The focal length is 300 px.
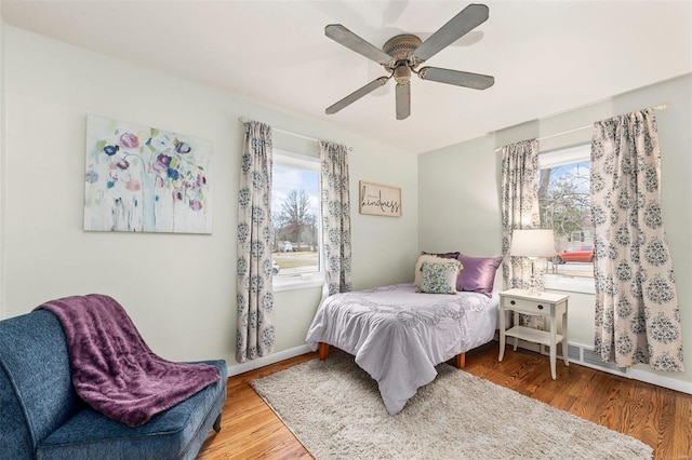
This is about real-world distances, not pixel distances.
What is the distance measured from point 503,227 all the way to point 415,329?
189 centimetres

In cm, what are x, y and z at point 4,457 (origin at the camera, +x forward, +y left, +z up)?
(111, 128, -86)

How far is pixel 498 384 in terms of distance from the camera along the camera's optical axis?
8.03ft

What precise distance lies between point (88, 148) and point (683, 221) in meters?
4.45

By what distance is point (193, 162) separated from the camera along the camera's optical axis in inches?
96.0

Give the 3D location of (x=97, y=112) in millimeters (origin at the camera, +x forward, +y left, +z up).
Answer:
(2062, 1729, 817)

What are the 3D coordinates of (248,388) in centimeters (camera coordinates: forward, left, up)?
(243, 80, -130)

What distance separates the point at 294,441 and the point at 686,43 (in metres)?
3.60

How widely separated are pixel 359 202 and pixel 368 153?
656mm

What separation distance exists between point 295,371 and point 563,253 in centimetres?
296

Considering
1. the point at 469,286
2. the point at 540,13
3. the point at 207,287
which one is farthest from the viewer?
the point at 469,286

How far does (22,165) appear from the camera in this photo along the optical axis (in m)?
1.80

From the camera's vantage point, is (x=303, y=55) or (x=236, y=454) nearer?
(x=236, y=454)

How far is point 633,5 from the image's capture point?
1630mm

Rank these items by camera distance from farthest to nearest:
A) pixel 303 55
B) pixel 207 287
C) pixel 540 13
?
pixel 207 287 → pixel 303 55 → pixel 540 13

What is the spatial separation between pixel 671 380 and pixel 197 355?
384 centimetres

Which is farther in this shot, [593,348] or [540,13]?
[593,348]

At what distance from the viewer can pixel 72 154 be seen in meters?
1.97

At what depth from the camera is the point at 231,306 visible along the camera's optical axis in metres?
2.65

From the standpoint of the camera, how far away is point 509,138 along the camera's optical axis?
3.40m

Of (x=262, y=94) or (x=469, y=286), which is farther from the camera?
(x=469, y=286)

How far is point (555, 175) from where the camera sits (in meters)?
3.17

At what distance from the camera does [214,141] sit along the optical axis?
2.58m
